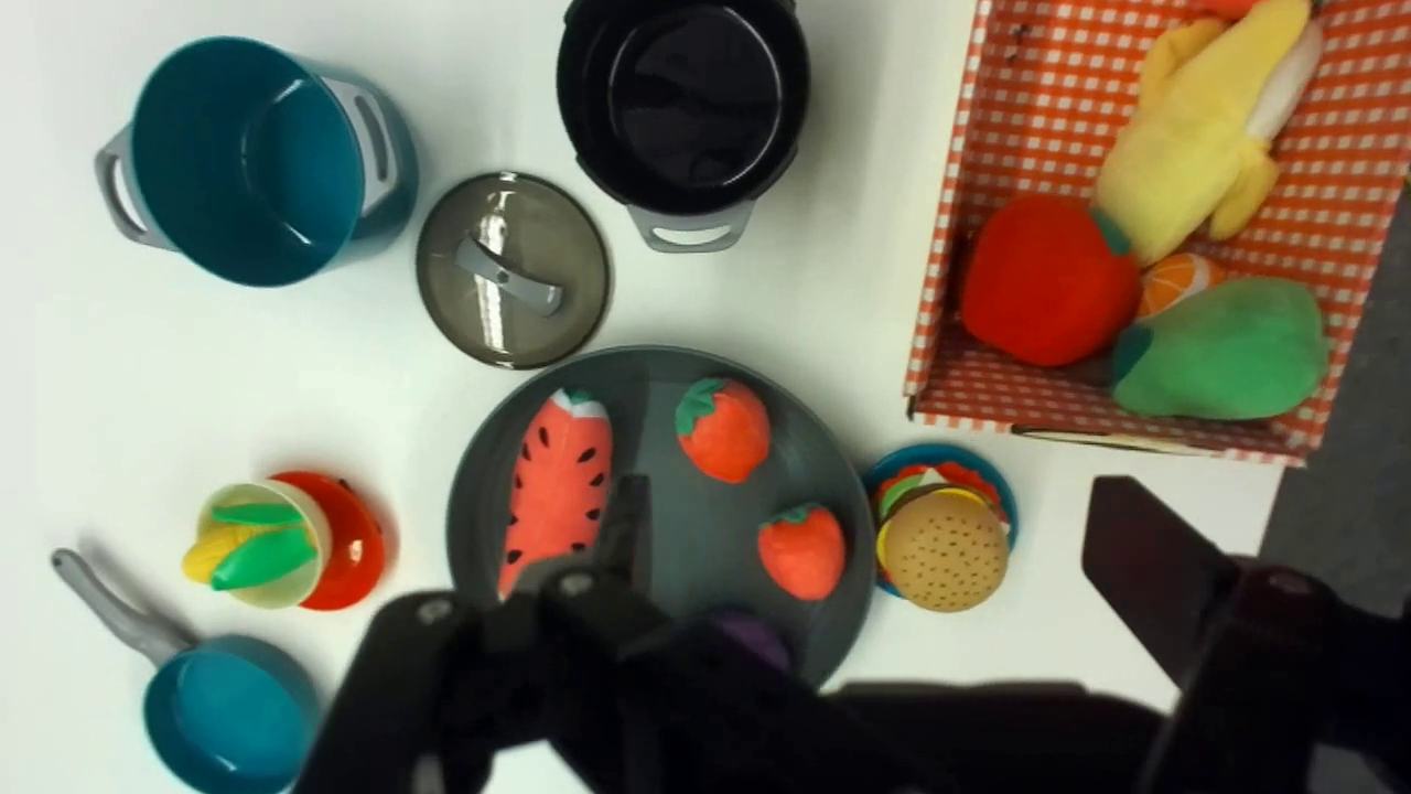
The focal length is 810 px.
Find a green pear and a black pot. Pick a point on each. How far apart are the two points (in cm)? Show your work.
Green pear: pixel (1230, 347), depth ≈ 33.1 cm
Black pot: pixel (693, 99), depth ≈ 42.4 cm
Difference in the image plane ≈ 26.0 cm
Depth difference = 42.4 - 33.1 = 9.3 cm
Straight-line distance = √(difference in the image plane² + depth difference²) = √(26.0² + 9.3²) = 27.6 cm
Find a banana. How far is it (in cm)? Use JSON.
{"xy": [1180, 165], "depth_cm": 36.7}
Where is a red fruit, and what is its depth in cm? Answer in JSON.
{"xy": [1042, 281], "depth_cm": 36.3}
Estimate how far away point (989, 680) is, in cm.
50.8
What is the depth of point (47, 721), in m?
0.582
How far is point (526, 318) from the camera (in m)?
0.465
